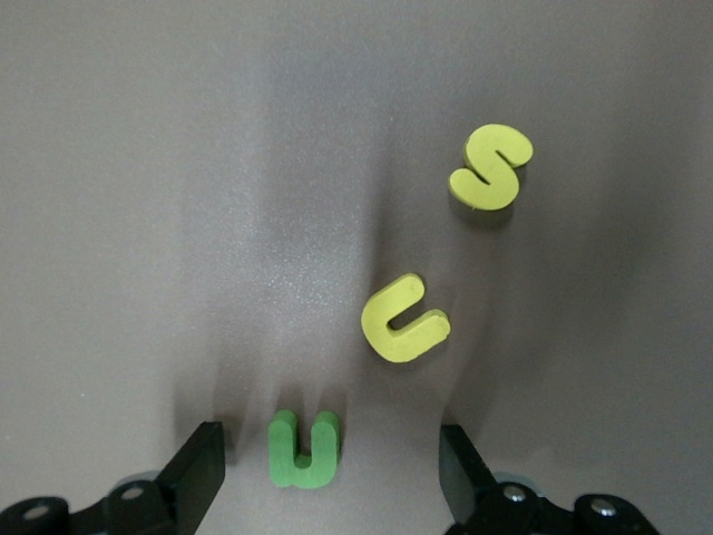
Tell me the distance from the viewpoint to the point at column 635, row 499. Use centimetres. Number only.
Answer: 14.2
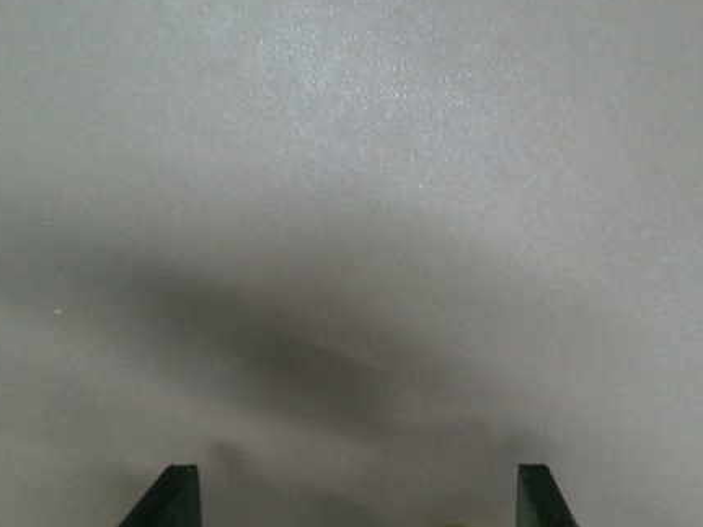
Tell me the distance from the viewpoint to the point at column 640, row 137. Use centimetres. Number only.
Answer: 17.4
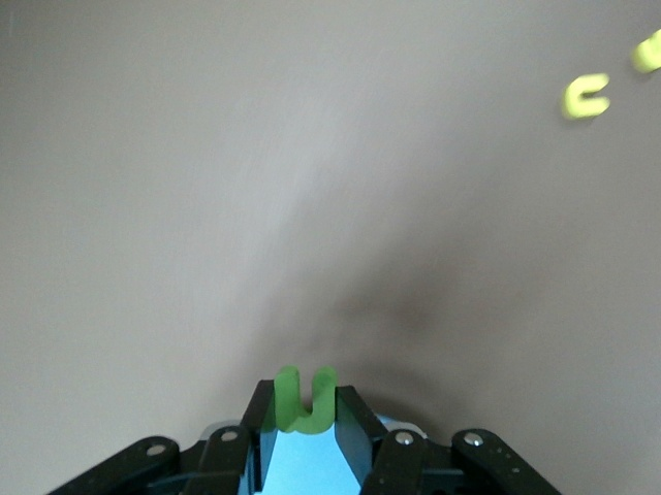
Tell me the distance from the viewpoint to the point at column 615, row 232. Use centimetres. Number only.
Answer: 26.2
